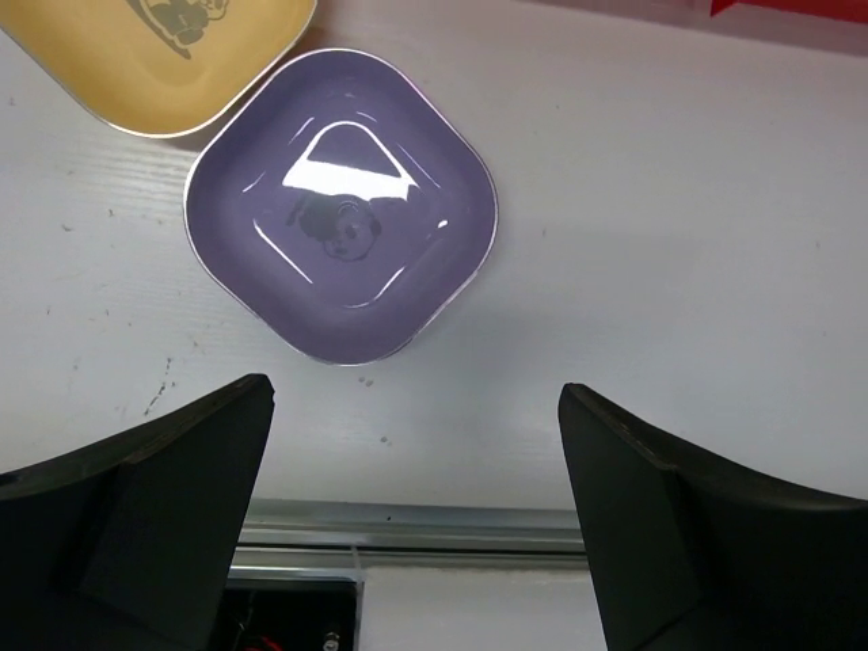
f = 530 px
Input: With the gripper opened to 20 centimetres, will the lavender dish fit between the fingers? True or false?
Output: True.
